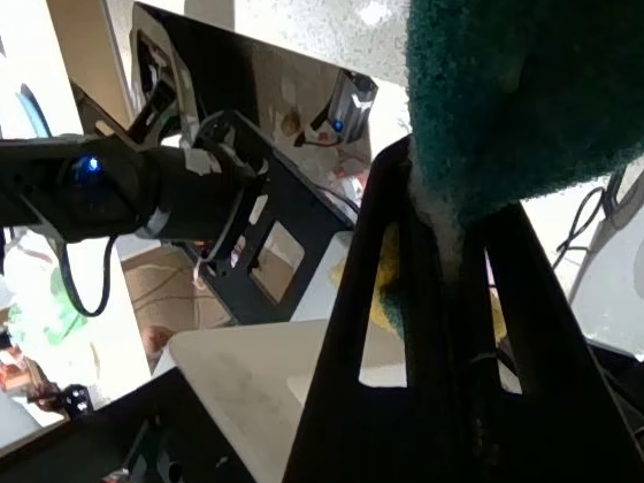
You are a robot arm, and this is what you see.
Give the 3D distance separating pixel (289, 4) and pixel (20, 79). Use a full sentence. The vector from pixel (289, 4) to pixel (20, 79) has a length of 102.7 centimeters.
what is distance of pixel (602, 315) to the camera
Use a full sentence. The distance between the camera and pixel (602, 315) comes out to 120.5 centimeters.
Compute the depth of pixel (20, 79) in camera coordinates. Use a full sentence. The estimated depth of pixel (20, 79) from the camera is 136.7 centimeters.
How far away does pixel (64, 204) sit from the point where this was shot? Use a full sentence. Pixel (64, 204) is at a depth of 58.0 centimeters.
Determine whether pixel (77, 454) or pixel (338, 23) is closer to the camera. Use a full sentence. Of the two, pixel (77, 454) and pixel (338, 23), the one nearest the camera is pixel (77, 454).
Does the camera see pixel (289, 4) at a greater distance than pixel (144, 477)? yes
